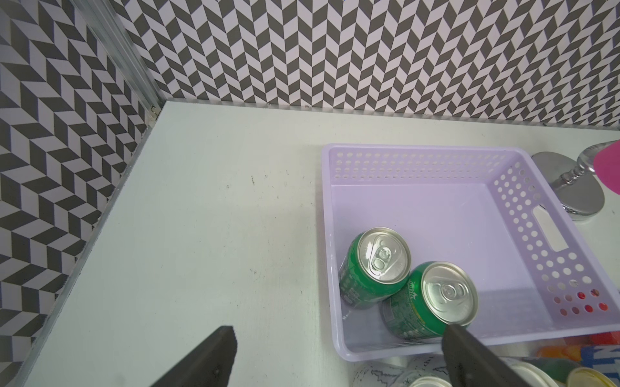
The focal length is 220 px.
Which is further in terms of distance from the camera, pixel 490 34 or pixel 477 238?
pixel 490 34

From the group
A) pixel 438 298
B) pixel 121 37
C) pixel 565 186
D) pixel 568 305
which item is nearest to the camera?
pixel 438 298

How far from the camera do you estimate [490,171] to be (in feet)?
1.281

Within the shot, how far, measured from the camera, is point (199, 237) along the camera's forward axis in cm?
31.9

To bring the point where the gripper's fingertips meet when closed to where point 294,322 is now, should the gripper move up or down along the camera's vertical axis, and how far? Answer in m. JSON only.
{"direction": "down", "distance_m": 0.089}

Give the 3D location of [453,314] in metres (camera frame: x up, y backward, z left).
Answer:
(-0.089, -0.191, -0.111)

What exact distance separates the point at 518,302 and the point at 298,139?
43.4cm

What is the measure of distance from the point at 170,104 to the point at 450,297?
57.5 cm

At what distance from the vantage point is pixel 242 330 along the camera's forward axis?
0.877 ft

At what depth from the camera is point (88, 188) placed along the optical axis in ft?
1.104

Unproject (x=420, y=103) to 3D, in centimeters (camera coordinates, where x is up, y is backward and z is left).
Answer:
(22.6, -50.9, -22.0)

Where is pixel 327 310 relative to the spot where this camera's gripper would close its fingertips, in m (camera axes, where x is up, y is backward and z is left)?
(-0.079, -0.192, -0.001)

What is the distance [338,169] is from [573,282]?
1.139 feet

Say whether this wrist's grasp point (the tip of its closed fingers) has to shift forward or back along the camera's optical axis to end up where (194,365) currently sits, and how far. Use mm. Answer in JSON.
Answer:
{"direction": "back", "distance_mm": 25}

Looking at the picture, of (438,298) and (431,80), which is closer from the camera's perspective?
(438,298)

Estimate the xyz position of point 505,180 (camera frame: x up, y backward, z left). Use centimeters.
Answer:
(4.3, -38.2, -31.3)

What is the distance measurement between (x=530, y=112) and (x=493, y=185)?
0.296 meters

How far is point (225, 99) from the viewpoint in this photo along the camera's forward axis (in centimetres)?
48.5

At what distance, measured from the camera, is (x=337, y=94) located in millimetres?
486

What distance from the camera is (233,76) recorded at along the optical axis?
44.5 centimetres

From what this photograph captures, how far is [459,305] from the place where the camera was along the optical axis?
0.195 metres

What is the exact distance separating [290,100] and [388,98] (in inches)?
8.83

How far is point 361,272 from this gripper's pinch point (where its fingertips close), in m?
0.114

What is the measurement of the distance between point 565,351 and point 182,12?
713mm

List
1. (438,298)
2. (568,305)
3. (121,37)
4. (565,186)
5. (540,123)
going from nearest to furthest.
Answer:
(438,298), (568,305), (121,37), (565,186), (540,123)

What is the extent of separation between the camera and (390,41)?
40.7cm

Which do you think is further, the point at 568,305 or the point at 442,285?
the point at 568,305
